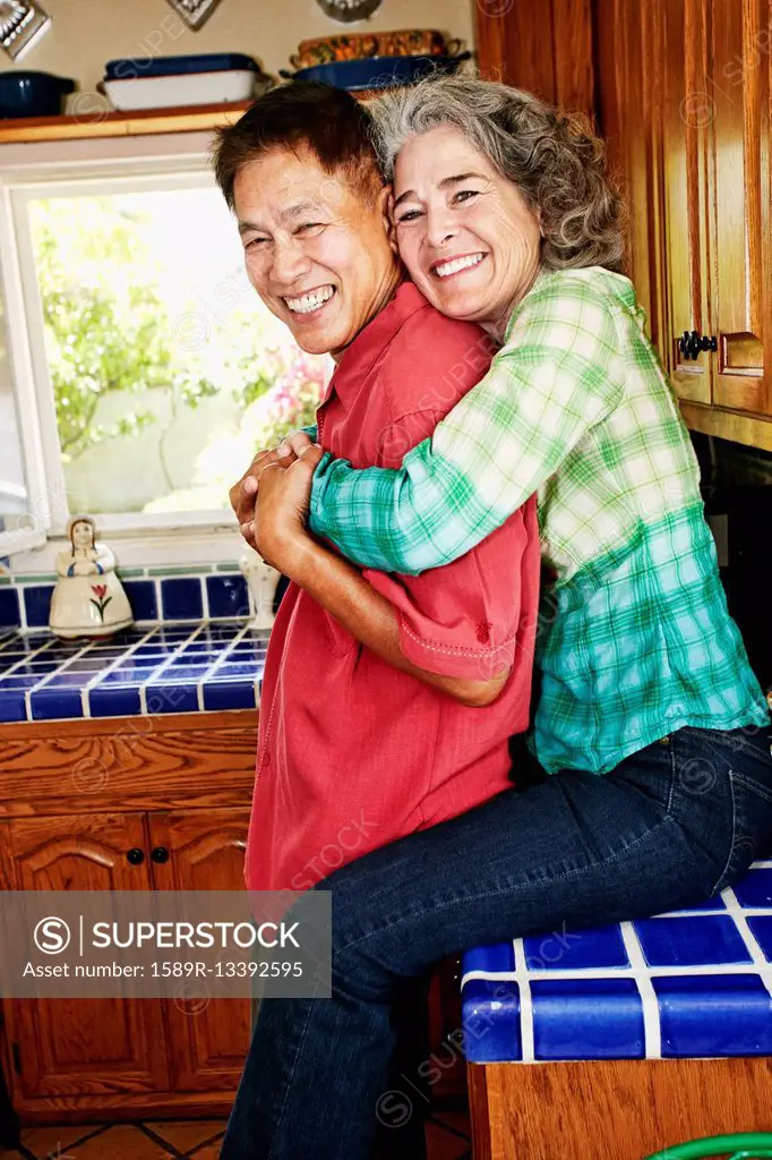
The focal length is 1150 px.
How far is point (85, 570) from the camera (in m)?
2.713
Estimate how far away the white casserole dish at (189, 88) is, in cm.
258.2
